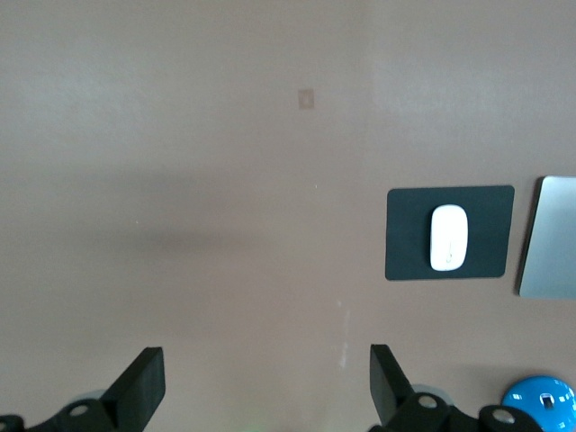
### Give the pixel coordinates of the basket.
I can't spot any basket.

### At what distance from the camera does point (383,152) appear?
Somewhere near 21.7 inches.

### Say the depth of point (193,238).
Maybe 23.4 inches.

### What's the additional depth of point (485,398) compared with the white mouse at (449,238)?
Roughly 3.8 inches farther from the camera.

